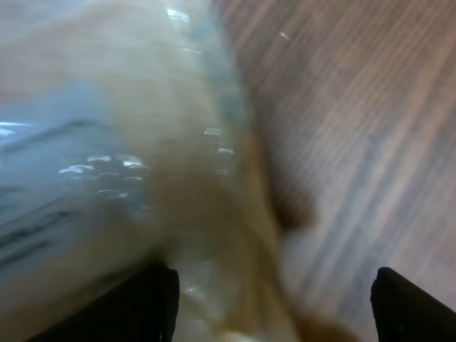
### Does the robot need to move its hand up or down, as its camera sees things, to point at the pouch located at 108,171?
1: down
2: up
2

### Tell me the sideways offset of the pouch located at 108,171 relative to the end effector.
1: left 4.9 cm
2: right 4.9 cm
1

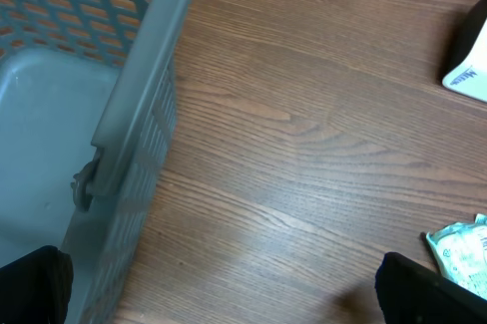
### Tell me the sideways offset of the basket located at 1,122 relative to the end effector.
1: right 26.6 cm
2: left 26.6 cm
2

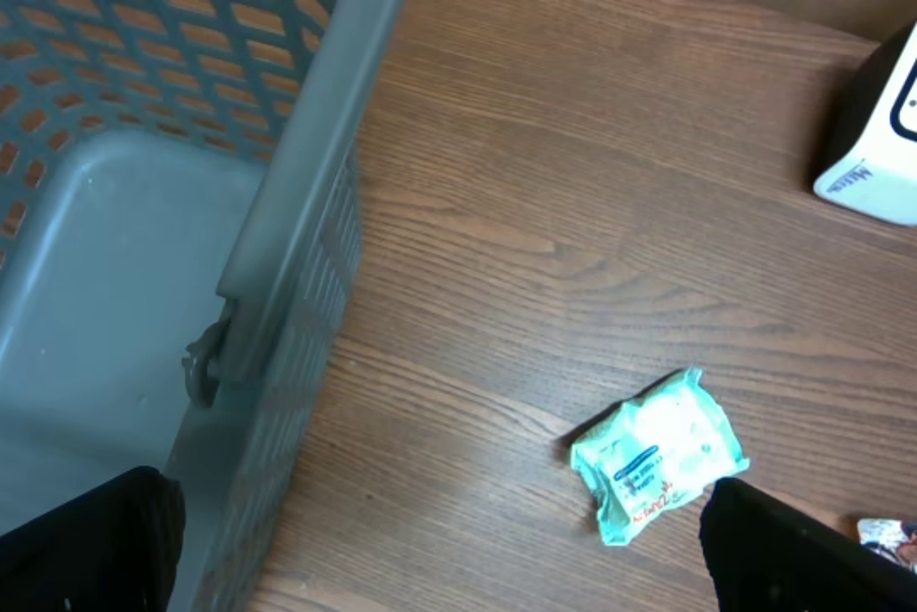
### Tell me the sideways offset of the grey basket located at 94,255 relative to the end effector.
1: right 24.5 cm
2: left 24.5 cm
2

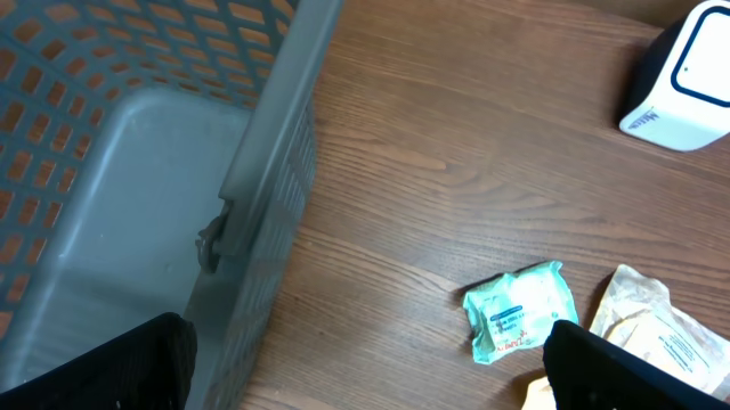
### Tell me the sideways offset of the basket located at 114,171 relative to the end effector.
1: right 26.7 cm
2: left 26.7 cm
2

